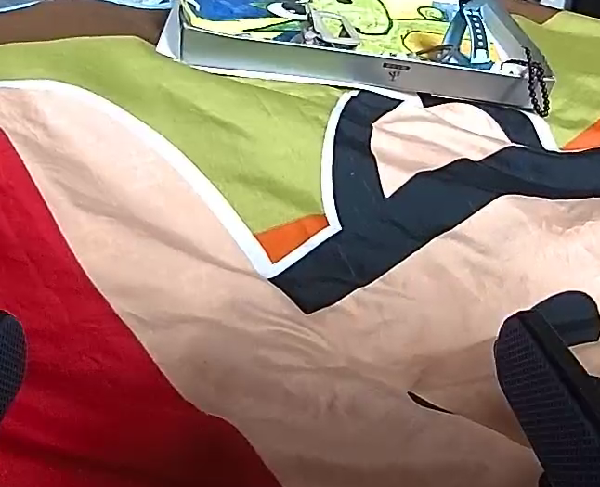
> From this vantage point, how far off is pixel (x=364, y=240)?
0.382 m
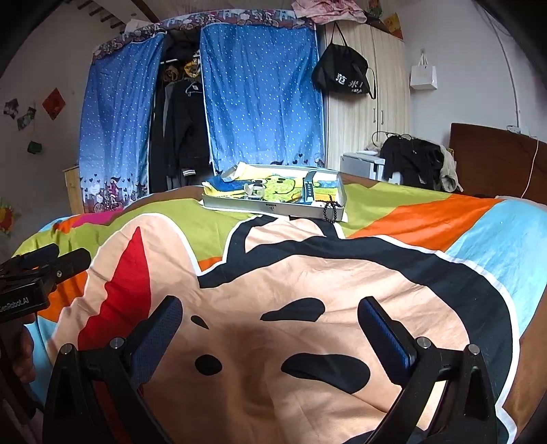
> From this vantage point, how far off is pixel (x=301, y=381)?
0.180 m
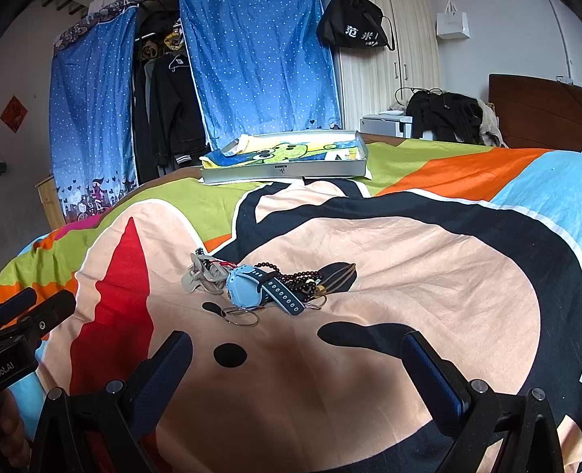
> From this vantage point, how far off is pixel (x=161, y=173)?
1.168 m
